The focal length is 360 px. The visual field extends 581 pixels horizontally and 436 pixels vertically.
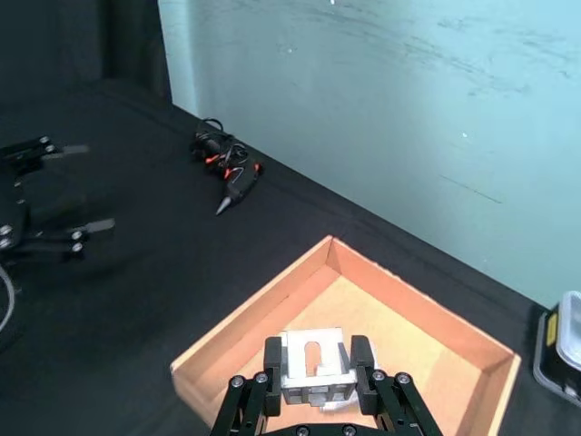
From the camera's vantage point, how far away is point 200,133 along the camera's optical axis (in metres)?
0.489

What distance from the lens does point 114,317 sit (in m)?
0.318

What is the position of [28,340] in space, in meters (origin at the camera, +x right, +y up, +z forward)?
(-0.216, -0.100, 0.292)

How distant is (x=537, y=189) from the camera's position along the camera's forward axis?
1.945 ft

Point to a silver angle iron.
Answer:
(314,364)

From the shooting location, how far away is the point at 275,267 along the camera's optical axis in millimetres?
390

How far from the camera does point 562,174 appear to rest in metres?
0.561

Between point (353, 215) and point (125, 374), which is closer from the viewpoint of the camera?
point (125, 374)

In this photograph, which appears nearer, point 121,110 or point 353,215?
point 353,215

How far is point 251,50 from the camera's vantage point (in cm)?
84.9

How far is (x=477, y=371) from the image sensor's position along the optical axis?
0.325 meters

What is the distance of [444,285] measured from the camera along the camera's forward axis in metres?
0.402

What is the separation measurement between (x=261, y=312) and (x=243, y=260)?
0.080 meters

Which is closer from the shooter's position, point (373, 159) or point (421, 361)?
point (421, 361)

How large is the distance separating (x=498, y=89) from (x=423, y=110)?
126 mm

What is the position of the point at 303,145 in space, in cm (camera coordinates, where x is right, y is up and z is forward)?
(3.4, 18.0, 88.2)

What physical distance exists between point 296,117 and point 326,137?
92mm

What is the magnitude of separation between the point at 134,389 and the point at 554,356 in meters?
0.355
